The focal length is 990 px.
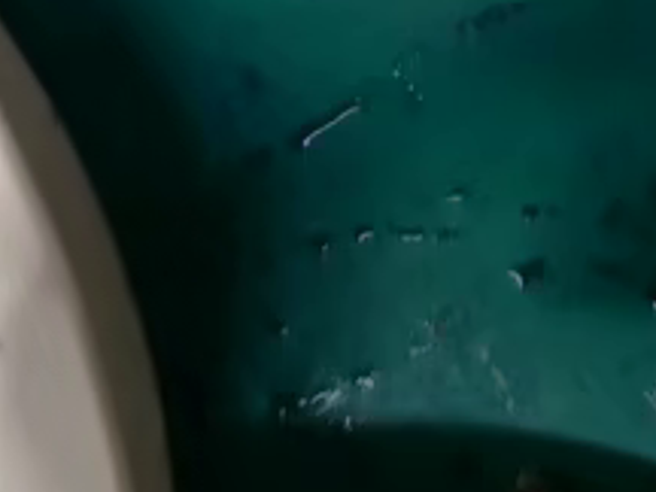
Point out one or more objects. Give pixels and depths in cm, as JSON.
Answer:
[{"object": "wet tray floor", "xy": [599, 10], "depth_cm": 10.5}]

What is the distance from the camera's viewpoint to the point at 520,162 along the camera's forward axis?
0.113 meters

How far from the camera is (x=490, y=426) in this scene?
0.126 meters

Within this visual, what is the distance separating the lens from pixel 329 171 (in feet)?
0.389

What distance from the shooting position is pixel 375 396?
12.9 centimetres

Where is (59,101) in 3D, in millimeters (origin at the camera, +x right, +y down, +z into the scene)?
(-35, -19, 124)

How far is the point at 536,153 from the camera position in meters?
0.112

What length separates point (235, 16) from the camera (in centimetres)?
11.4

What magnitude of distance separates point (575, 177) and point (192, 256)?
4.8 cm

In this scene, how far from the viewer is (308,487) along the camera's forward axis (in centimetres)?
13.6

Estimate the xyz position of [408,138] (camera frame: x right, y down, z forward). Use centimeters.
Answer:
(0.9, -1.3, 11.5)

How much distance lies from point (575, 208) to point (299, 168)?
0.032m

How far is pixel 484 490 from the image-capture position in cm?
13.0

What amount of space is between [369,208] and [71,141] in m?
0.039
